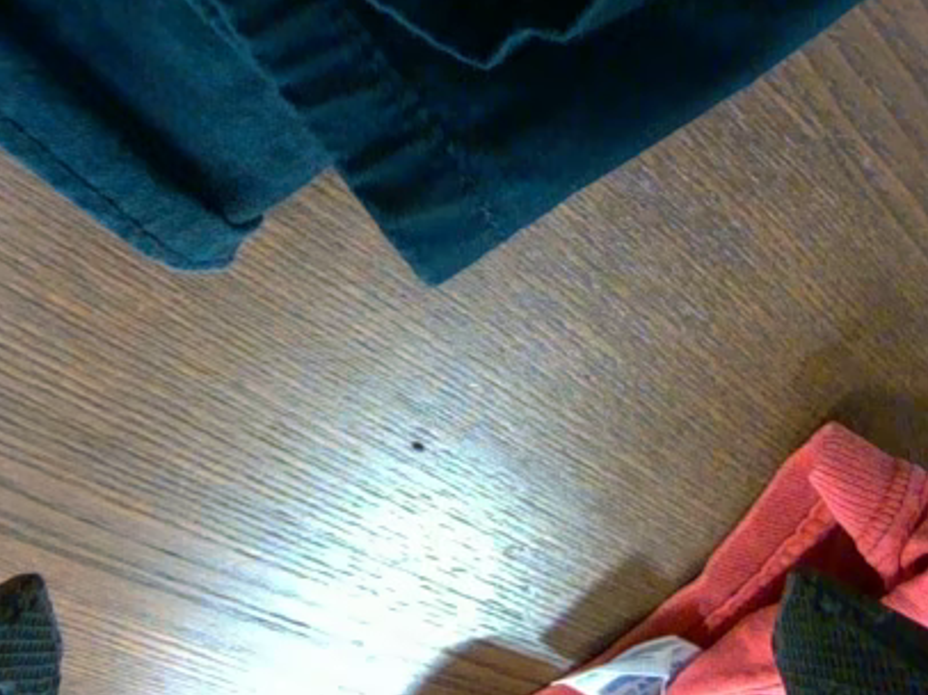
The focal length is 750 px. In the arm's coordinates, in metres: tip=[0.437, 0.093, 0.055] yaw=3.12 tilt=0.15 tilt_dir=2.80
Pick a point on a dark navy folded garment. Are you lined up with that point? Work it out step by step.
Dark navy folded garment: pixel (378, 74)
Spot straight below the gripper: (373, 364)
Error right in the picture ≈ -0.001 m
Error up in the picture ≈ 0.063 m
Picture right, in the arm's axes = (cos(yaw), sin(yaw)) = (cos(3.12), sin(3.12)) = (-1.000, 0.022)
Picture up, in the arm's axes = (-sin(yaw), cos(yaw)) = (-0.022, -1.000)
Move = error right · picture right + error up · picture up = -0.001 · (-1.000, 0.022) + 0.063 · (-0.022, -1.000) = (0.000, -0.063) m
Goal = tip + move = (0.437, 0.093) + (0.000, -0.063) = (0.437, 0.030) m
Length of the move = √(0.000² + (-0.063)²) = 0.063 m
Lined up (within 0.02 m)? 0.063 ≥ 0.02, so no
